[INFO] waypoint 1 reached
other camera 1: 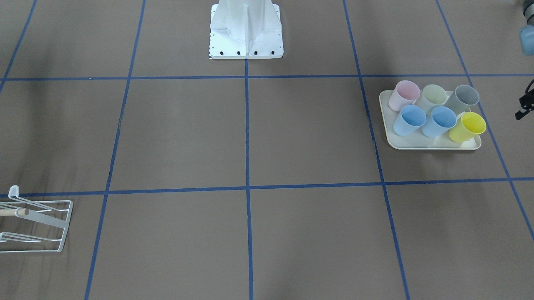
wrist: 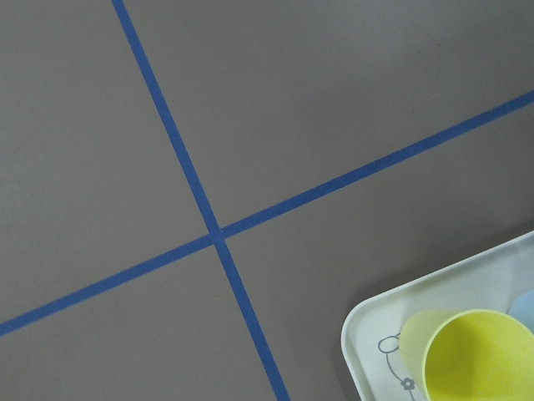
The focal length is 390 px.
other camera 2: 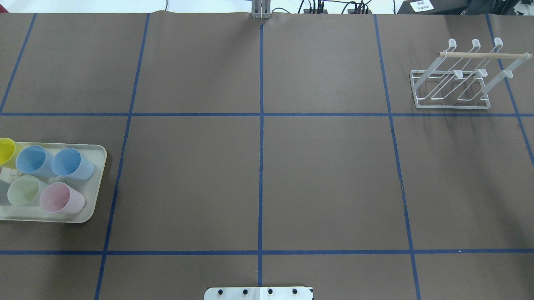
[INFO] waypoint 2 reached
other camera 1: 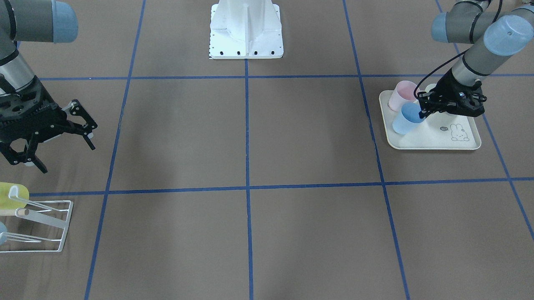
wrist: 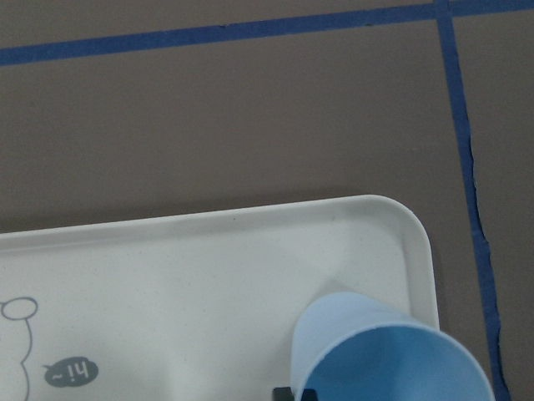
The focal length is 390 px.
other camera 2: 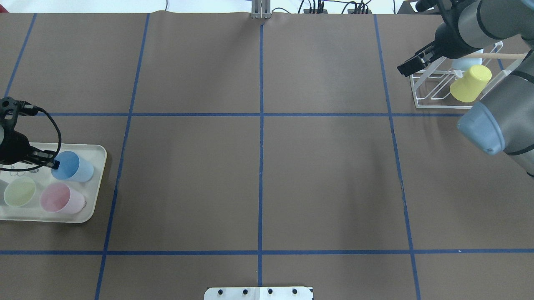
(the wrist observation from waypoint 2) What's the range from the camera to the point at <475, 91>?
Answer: 236 mm
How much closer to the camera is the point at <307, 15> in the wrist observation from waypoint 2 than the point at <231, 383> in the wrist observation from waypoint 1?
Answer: 88 mm
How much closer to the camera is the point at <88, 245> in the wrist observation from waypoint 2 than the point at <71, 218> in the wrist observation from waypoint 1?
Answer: 128 mm
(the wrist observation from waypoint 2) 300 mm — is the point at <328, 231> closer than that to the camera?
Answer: Yes
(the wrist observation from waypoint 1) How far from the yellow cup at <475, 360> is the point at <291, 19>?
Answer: 332 mm
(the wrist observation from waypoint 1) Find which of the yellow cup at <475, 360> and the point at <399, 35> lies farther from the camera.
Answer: The point at <399, 35>
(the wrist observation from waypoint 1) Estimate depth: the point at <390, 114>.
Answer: 349 mm
